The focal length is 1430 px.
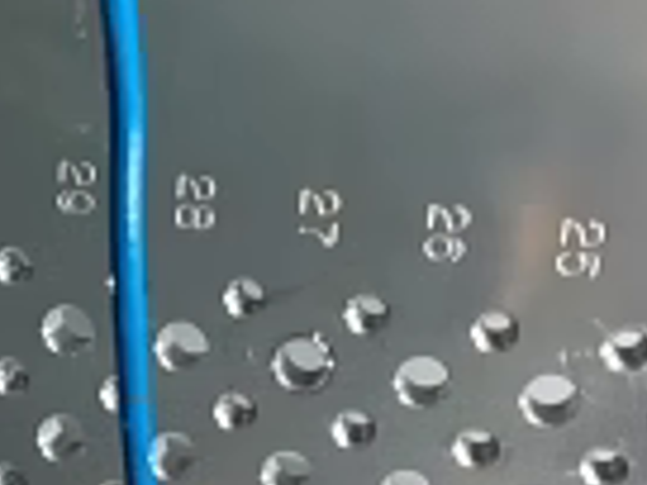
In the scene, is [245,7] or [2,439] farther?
[2,439]

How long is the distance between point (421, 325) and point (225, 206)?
36 millimetres

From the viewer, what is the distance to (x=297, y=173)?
0.228 meters

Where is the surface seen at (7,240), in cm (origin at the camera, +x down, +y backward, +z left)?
(-0.1, -23.7, 5.3)

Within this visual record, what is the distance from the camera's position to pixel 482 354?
0.231m

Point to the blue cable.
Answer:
[116,145]

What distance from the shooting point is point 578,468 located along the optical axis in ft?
0.766

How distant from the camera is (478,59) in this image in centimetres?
22.0

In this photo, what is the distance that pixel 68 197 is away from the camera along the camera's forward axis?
9.19 inches

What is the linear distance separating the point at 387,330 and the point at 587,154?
0.041 metres

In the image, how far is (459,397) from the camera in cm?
23.3

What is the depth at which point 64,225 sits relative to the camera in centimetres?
23.5

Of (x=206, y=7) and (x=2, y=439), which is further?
(x=2, y=439)

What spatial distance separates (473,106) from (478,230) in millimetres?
19

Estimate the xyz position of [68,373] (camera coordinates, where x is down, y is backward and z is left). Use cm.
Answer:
(2.2, -24.1, 4.3)

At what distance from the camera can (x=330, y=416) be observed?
237 mm

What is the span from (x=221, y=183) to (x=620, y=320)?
0.065m
